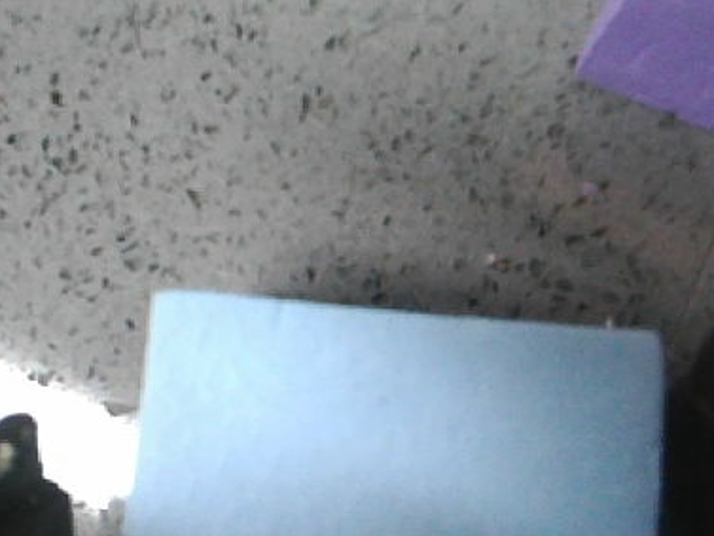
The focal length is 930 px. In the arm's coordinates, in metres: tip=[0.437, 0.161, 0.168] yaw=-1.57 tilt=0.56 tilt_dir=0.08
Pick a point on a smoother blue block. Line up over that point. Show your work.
Smoother blue block: at (398, 504)
Where the gripper would land: (358, 474)
Error right in the image ≈ 0.005 m
Error up in the image ≈ -0.002 m
Image right, in the arm's axes = (cos(yaw), sin(yaw)) = (cos(-1.57), sin(-1.57)) = (0.001, -1.000)
Image up, in the arm's axes = (-sin(yaw), cos(yaw)) = (1.000, 0.001)
Move = error right × image right + error up × image up = 0.005 × (0.001, -1.000) + (-0.002) × (1.000, 0.001) = (-0.002, -0.005) m
New position = tip + move = (0.437, 0.161) + (-0.002, -0.005) = (0.435, 0.156) m
Length of the move = √((-0.002)² + (-0.005)²) = 0.005 m
Already lined up (within 0.02 m)? 0.005 < 0.02, so yes
